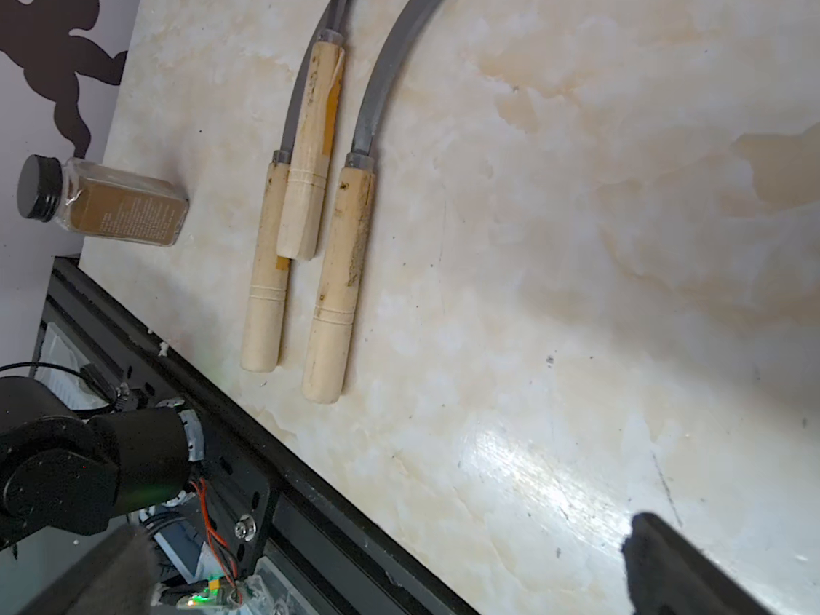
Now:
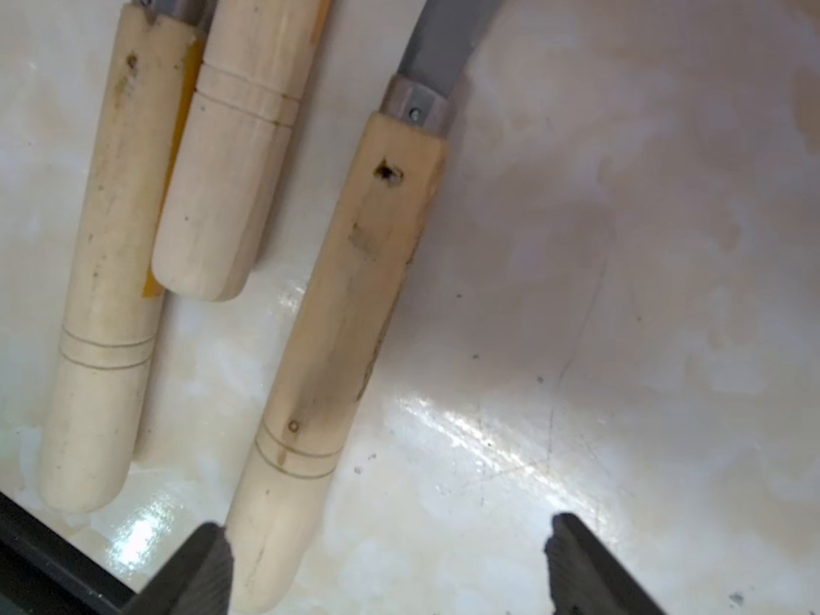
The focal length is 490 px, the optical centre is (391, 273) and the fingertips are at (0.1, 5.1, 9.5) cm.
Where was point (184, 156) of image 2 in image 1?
[284, 206]
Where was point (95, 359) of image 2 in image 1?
[258, 295]
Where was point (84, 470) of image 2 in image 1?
[255, 347]
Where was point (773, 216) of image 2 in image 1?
[504, 155]
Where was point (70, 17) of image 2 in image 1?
[259, 180]
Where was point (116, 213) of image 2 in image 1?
[265, 234]
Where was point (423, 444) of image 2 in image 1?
[390, 315]
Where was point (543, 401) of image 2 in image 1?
[434, 275]
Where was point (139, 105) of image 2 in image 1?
[272, 194]
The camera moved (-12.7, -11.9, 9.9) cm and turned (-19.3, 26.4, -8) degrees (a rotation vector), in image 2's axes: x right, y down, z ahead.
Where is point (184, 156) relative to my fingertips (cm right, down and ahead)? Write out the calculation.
In image 1: (284, 206)
Lens distortion: small
Corrected for the turn = (284, 206) rotated by (19.3, -26.4, 8) degrees = (-12, -68)
Shift in y = -68 - 156 = -224 px
Pixels from centre = -68 - 273 = -341 px
Depth = (focal length * move down - pixels from centre * move ahead) / shift = (490 * (-11.9) - (-341) * 9.9) / (-224) = (-5831 - (-3375.9)) / (-224) = -2455.1 / (-224) = 11.0 cm
Right of the camera: about -4.6 cm
Down from the camera: about -2.4 cm
From the fingertips = (right, down, depth) - fingertips = (-4.6, -2.4, 11.0) - (0.1, 5.1, 9.5) = (-4.7, -7.5, 1.5) cm
If I closed now, would that point be between the fingertips? no
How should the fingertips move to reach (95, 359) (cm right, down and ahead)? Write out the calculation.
In image 1: (258, 295)
Lens distortion: small
Corrected for the turn = (258, 295) rotated by (19.3, -26.4, 8) degrees = (-53, 57)
Shift in y = 57 - 359 = -302 px
Pixels from centre = 57 - 273 = -216 px
Depth = (focal length * move down - pixels from centre * move ahead) / shift = (490 * (-11.9) - (-216) * 9.9) / (-302) = (-5831 - (-2138.4)) / (-302) = -3692.6 / (-302) = 12.2 cm
Right of the camera = (x - centre x) * depth / focal length = (95 - 391) * 12.2 / 490 = -7.4 cm
Down from the camera = (y - centre y) * depth / focal length = (359 - 273) * 12.2 / 490 = 2.1 cm
From the fingertips = (right, down, depth) - fingertips = (-7.4, 2.1, 12.2) - (0.1, 5.1, 9.5) = (-7.5, -3.0, 2.7) cm
If I closed now, would that point be between the fingertips? no
